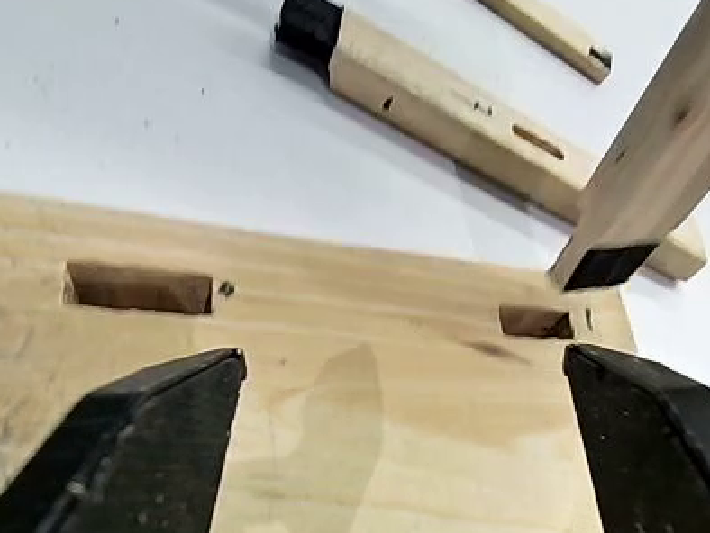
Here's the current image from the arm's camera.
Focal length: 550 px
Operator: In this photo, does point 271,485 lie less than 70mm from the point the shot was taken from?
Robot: no
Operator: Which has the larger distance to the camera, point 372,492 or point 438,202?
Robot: Point 438,202 is deeper.
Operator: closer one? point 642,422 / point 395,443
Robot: The nearer one is point 642,422.
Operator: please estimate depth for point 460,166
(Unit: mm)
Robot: About 274mm from the camera.
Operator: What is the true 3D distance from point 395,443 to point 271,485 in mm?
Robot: I get 39mm.
